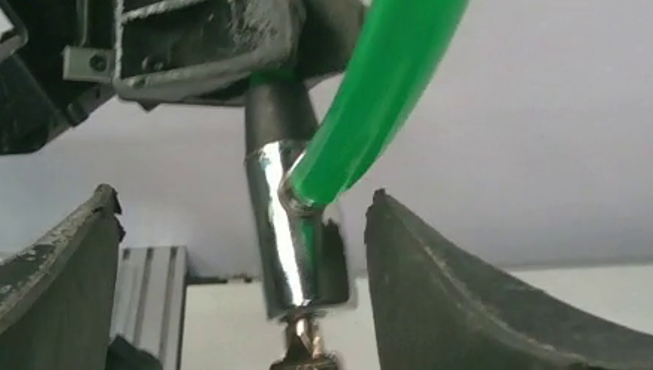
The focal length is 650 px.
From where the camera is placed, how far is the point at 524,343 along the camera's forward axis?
0.072 metres

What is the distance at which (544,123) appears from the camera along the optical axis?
30.46 inches

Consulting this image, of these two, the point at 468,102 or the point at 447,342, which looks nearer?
the point at 447,342

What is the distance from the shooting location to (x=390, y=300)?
0.407ft

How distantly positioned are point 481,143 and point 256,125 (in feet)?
2.137

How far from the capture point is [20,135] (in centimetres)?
31.6

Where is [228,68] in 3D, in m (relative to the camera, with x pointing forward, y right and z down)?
(0.164, -0.026, -0.030)

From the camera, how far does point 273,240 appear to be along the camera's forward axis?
0.147 meters

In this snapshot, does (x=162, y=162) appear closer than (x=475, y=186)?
Yes

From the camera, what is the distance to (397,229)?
0.395 ft

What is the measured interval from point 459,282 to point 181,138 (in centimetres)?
66.2

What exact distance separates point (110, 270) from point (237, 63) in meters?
0.062

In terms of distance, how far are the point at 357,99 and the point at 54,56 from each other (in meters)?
0.244

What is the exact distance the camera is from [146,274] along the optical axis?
77.1 cm

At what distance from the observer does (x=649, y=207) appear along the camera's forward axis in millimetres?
861

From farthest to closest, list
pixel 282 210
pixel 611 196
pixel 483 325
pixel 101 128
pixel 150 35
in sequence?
1. pixel 611 196
2. pixel 101 128
3. pixel 150 35
4. pixel 282 210
5. pixel 483 325

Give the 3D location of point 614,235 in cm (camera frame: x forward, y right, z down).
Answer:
(88.3, 36.7, 6.3)

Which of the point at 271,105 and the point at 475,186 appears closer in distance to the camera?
the point at 271,105

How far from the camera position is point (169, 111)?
27.83 inches

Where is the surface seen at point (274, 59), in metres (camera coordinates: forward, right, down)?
(0.147, -0.012, -0.029)

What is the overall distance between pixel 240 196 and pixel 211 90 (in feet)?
1.973

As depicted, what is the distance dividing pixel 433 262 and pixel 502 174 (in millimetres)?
731

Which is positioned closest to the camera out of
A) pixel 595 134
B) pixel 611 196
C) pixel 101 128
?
pixel 101 128
